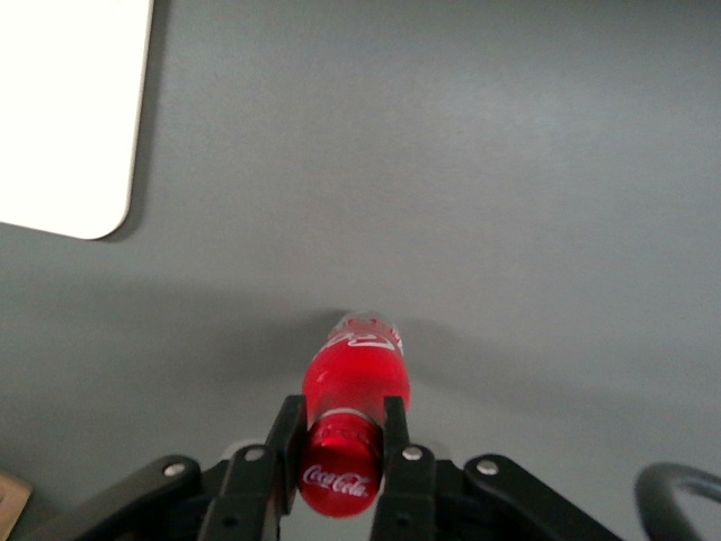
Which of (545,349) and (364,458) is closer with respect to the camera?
(364,458)

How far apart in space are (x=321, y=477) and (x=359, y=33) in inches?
12.66

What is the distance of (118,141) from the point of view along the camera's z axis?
0.348 meters

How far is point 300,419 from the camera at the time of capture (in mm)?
139

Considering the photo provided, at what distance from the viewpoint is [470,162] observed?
34.9 cm

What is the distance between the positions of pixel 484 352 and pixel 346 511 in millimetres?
263

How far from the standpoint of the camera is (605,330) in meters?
0.369

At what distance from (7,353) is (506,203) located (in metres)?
0.450

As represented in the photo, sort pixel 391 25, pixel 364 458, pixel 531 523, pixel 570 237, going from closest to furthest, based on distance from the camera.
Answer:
1. pixel 531 523
2. pixel 364 458
3. pixel 391 25
4. pixel 570 237

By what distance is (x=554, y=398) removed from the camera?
0.378m

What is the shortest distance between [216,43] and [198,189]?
0.379ft

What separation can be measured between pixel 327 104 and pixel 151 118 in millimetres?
143

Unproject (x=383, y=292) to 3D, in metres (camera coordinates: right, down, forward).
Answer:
(0.015, 0.018, 0.366)

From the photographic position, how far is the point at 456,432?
384mm

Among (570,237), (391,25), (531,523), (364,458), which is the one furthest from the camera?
(570,237)

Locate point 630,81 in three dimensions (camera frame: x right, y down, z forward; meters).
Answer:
(0.209, -0.150, 0.339)

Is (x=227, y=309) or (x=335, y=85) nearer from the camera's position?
(x=335, y=85)

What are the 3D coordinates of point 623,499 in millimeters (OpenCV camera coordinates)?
(235, 209, 392)

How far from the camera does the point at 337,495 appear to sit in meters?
0.133

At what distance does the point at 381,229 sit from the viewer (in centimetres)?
35.8

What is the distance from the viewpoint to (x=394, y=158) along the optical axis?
0.350 metres

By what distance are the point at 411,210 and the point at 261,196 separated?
12.3cm

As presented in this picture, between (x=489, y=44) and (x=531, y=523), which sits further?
(x=489, y=44)
